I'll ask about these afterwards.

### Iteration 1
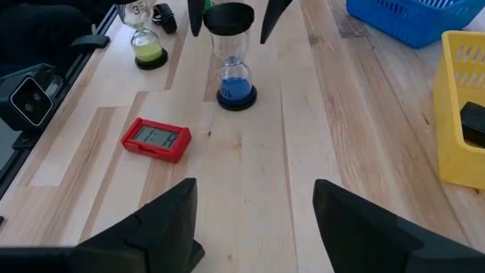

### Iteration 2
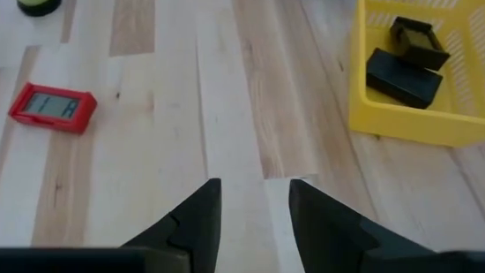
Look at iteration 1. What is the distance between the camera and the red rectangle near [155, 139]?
286mm
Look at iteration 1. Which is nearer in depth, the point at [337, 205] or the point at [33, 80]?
The point at [337, 205]
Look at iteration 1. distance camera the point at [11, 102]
282mm
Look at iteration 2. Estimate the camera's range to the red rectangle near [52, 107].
242mm
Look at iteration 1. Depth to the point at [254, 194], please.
247mm
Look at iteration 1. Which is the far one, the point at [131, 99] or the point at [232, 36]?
The point at [131, 99]
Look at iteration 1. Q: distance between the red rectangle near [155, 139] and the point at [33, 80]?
164mm
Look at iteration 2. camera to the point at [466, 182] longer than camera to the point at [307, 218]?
Yes
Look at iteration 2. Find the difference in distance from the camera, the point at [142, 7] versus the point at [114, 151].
84mm
